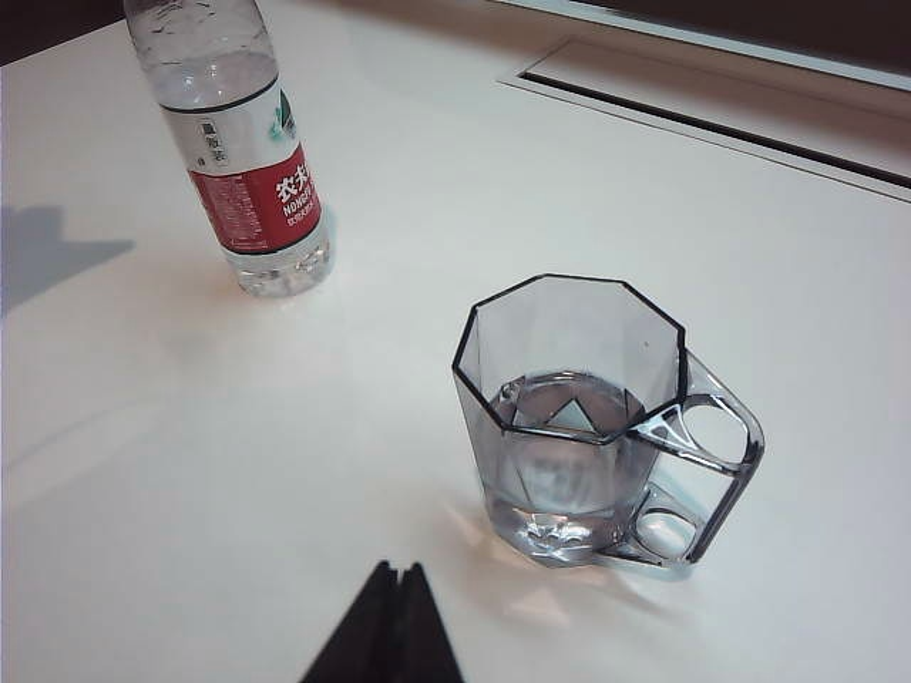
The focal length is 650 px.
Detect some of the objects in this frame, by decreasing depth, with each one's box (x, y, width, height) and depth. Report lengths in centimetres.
1. plastic water bottle: [124, 0, 206, 296]; 30.3 cm
2. clear glass mug: [453, 275, 311, 291]; 28.0 cm

